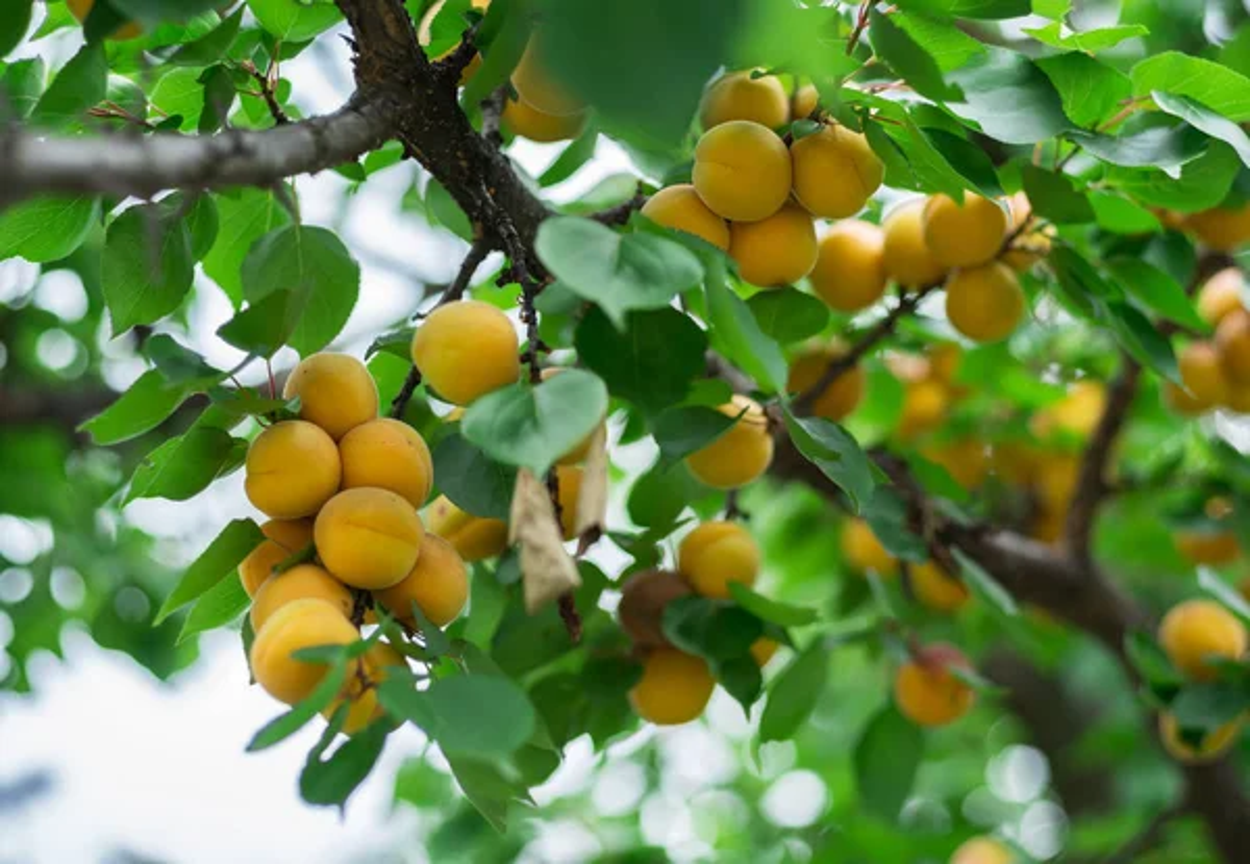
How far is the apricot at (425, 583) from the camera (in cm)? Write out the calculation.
Endpoints: (458, 553), (399, 622)
True span ≈ 3.7 cm
Apparent span = √((458 - 399)² + (622 - 553)²) = 91 px
Focal length ≈ 3300 px
Distance from the camera = focal length × true span / apparent span = 3300 × 3.7 / 91 = 134.2 cm
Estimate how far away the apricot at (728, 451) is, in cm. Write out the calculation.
Endpoints: (758, 403), (707, 486)
True span ≈ 4.5 cm
Apparent span = √((758 - 707)² + (486 - 403)²) = 97 px
Distance from the camera = focal length × true span / apparent span = 3300 × 4.5 / 97 = 153.1 cm
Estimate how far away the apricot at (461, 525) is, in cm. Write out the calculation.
Endpoints: (425, 512), (506, 546)
True span ≈ 4.0 cm
Apparent span = √((506 - 425)² + (546 - 512)²) = 88 px
Distance from the camera = focal length × true span / apparent span = 3300 × 4.0 / 88 = 150.0 cm
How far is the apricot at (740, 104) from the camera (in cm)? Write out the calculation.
Endpoints: (701, 103), (790, 102)
True span ≈ 3.9 cm
Apparent span = √((790 - 701)² + (103 - 102)²) = 89 px
Distance from the camera = focal length × true span / apparent span = 3300 × 3.9 / 89 = 144.6 cm
